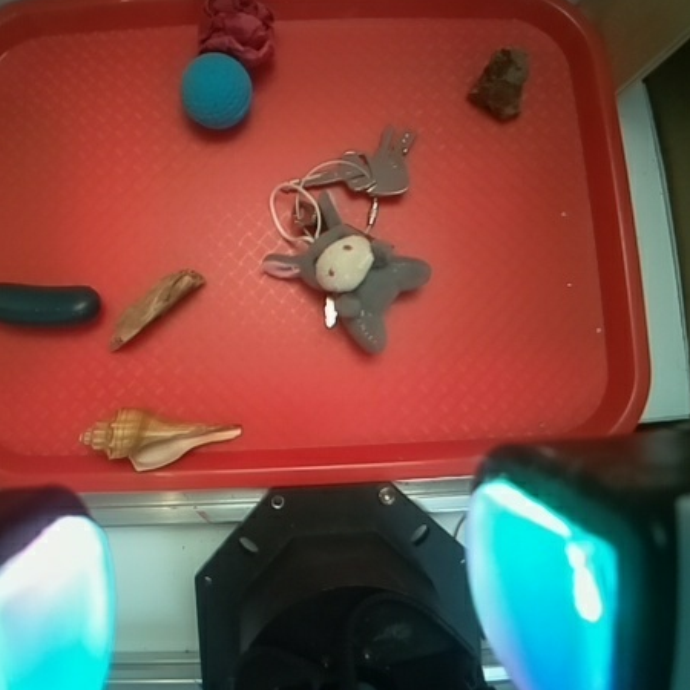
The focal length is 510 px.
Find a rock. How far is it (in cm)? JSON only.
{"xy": [500, 83], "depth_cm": 29.0}
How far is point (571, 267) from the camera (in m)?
0.306
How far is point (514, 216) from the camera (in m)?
0.308
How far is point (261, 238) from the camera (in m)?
0.304
